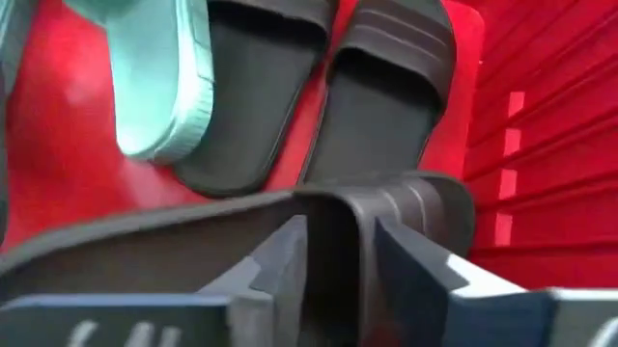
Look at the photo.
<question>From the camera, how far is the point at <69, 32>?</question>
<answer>about 10.4 inches</answer>
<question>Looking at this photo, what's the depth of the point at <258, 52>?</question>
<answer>about 9.5 inches</answer>
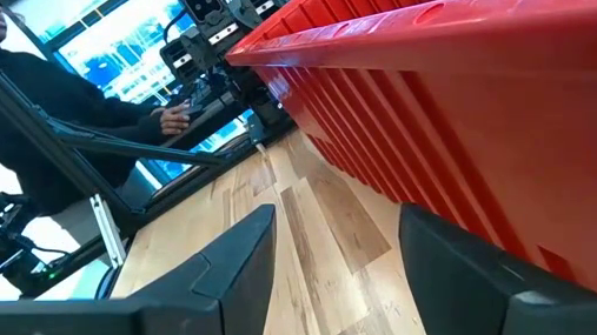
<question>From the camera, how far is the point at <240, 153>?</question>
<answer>about 30.7 inches</answer>
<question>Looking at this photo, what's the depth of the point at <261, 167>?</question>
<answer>about 27.2 inches</answer>
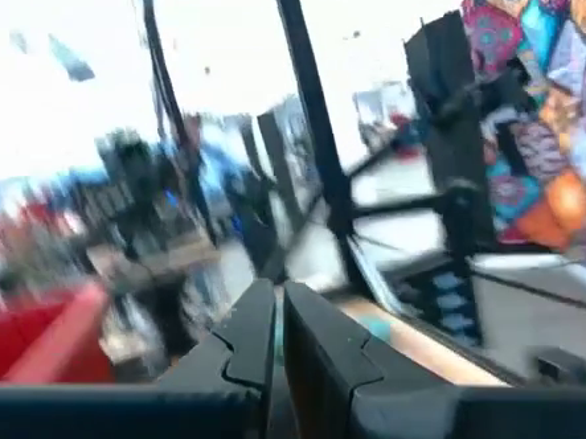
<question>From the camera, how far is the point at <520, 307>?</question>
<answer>about 90.3 inches</answer>
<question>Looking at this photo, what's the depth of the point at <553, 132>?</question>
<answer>about 88.5 inches</answer>
